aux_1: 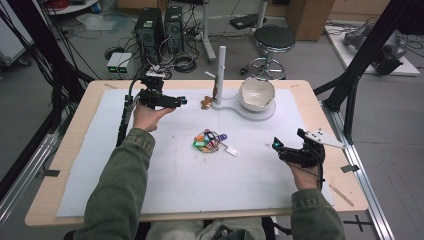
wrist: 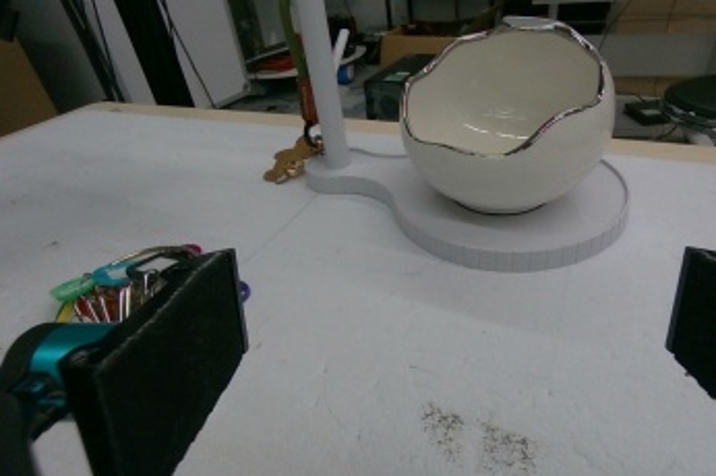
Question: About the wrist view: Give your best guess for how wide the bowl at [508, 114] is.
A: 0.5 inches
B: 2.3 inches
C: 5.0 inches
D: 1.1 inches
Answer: C

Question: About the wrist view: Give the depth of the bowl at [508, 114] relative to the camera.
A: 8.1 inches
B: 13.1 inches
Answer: B

